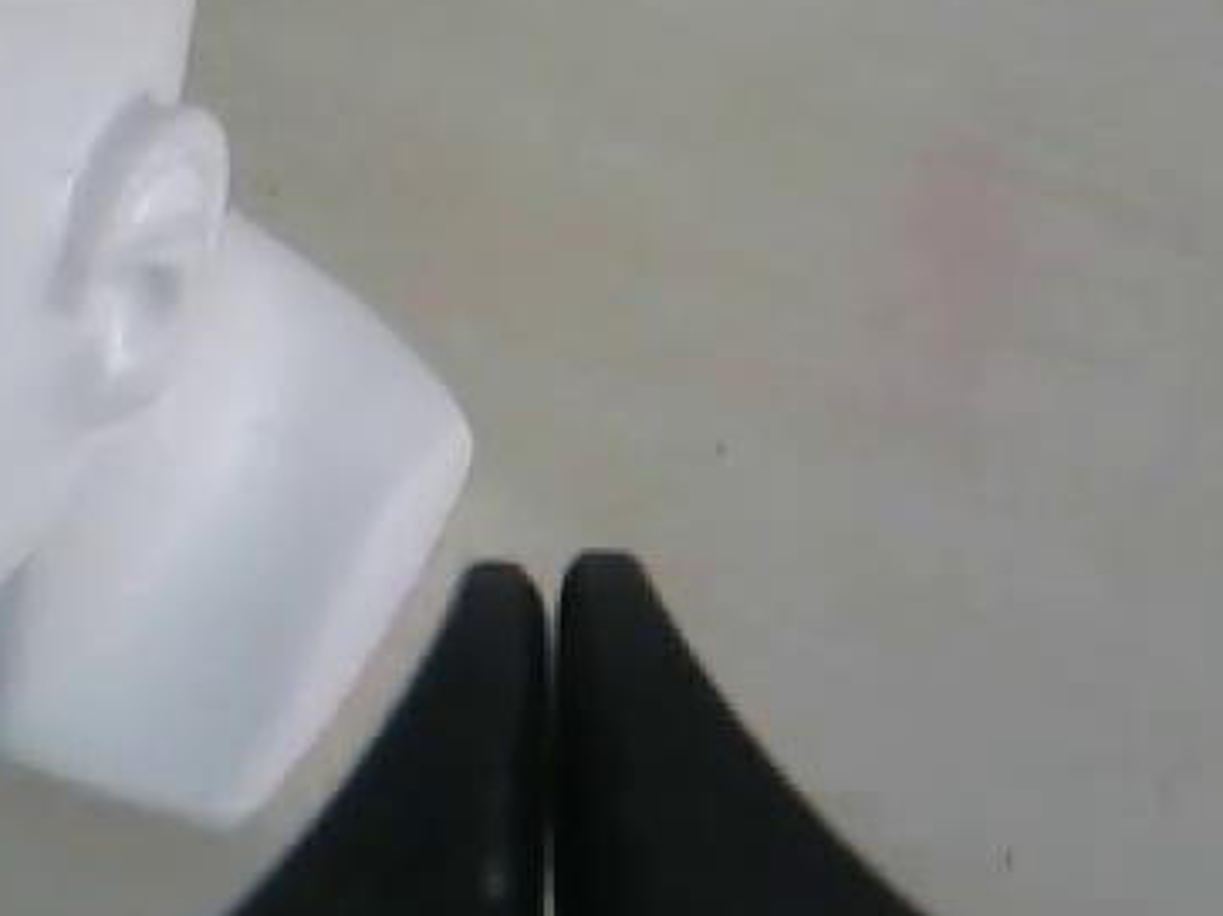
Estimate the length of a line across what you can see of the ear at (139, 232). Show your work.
Real size ≈ 4.8 cm
Edges: (73, 403), (190, 104)
Apparent size = sqrt((190 - 73)^2 + (403 - 104)^2) = 321 px
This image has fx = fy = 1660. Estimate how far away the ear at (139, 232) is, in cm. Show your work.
Depth = focal length * real size / apparent size = 1660 * 4.8 / 321 = 24.8 cm
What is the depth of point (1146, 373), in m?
0.473
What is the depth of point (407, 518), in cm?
42.1
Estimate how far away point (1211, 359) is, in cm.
47.3
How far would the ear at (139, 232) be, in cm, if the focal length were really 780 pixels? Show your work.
Depth = focal length * real size / apparent size = 780 * 4.8 / 321 = 11.7 cm
